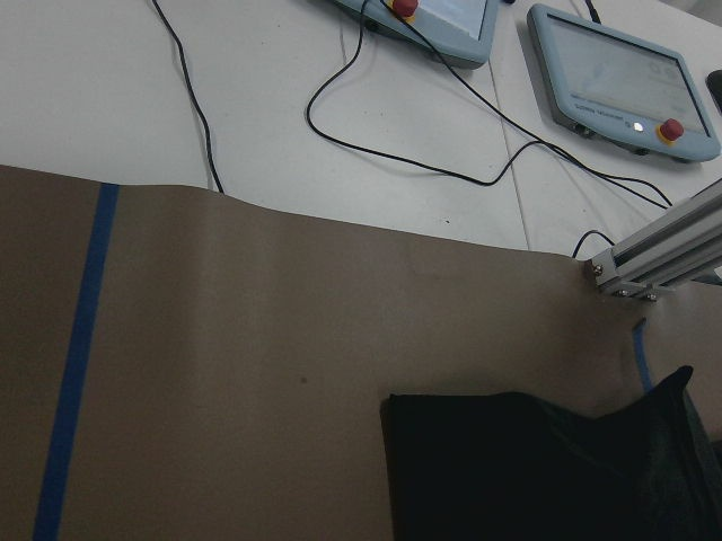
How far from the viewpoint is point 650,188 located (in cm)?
70.2

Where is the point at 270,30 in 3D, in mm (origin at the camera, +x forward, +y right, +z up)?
(572, -100, 265)

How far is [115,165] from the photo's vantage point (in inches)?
17.27

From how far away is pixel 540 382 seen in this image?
0.37 meters

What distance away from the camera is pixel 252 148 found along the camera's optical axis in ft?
1.63

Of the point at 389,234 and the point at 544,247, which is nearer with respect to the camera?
the point at 389,234

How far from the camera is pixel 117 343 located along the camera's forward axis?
279 millimetres

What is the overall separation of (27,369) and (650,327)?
443 mm

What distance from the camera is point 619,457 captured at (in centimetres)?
36.4

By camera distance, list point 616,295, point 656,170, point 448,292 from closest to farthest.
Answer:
point 448,292, point 616,295, point 656,170

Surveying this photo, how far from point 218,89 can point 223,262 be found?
0.865 ft

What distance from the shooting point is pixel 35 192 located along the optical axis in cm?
29.7

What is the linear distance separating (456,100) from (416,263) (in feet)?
1.11

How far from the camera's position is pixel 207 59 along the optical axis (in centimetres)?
52.4

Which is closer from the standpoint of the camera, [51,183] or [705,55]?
[51,183]

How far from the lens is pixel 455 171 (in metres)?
0.58

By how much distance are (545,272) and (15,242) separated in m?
0.36

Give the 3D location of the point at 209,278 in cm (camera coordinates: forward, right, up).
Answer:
(31.3, -9.1, -0.3)

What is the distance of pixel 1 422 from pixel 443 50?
1.887ft

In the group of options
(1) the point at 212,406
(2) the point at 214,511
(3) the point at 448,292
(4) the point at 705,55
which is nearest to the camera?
(2) the point at 214,511

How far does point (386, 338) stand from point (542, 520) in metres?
0.15

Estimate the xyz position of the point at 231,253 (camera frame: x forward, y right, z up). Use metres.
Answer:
(0.325, -0.080, 0.013)

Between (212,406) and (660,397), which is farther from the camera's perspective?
(660,397)
